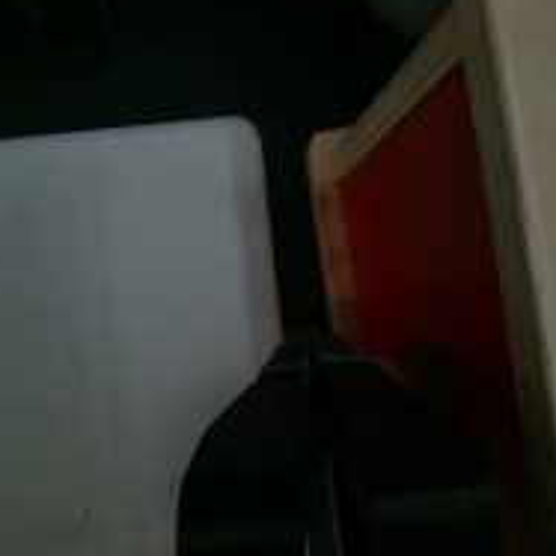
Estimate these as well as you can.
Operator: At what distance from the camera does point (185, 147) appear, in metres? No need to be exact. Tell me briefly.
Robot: Point (185, 147) lies at roughly 0.19 m from the camera.
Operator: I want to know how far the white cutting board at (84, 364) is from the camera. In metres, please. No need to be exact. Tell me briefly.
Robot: The distance between the lens and the white cutting board at (84, 364) is 0.17 m.
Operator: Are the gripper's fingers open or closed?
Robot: The gripper's fingers are closed, or very nearly so.
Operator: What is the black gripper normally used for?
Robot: It is used for grasping and holding objects.
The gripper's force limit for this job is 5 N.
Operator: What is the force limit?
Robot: The force limit is 5 N.
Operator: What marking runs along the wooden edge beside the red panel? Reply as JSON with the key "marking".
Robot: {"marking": "layered stripes"}
